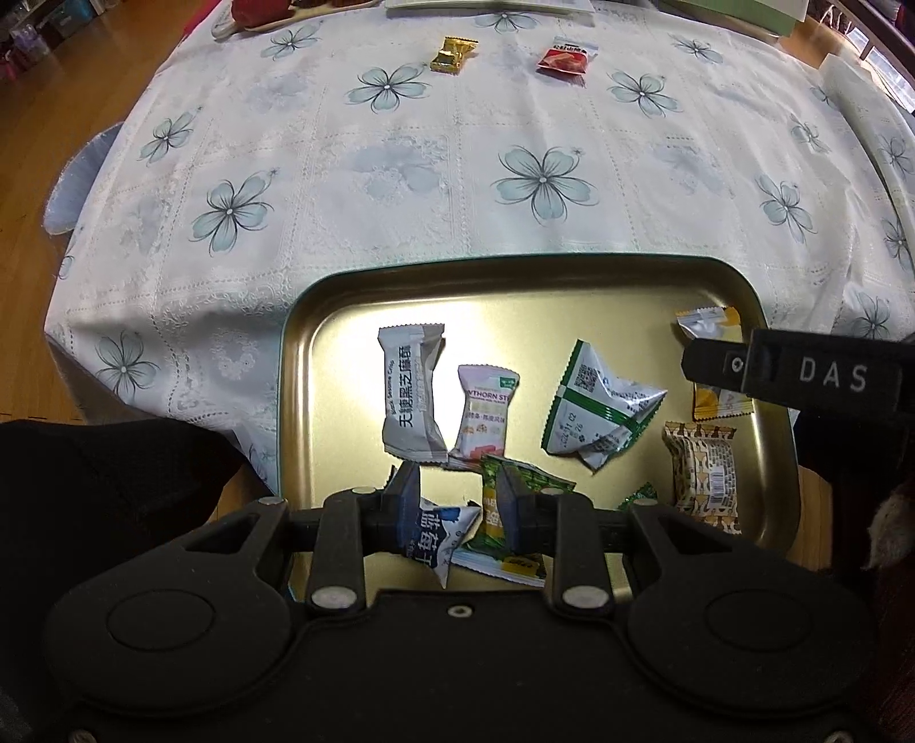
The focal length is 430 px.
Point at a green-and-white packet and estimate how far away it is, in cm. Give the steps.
Pixel: (601, 406)
Endpoints: (567, 454), (617, 376)
Size in pixels = √((617 − 567)² + (454 − 376)²) = 93 px
True size ≈ 5.2 cm
Distance from the camera = focal length × true size / size in pixels = 430 × 5.2 / 93 = 24.0 cm
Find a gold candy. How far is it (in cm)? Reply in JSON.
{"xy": [451, 55], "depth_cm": 32.2}
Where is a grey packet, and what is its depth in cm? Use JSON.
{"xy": [409, 394], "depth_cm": 23.0}
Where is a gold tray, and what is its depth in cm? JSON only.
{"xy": [514, 285], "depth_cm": 26.5}
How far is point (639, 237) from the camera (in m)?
0.28
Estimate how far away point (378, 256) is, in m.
0.28
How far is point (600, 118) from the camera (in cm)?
31.8
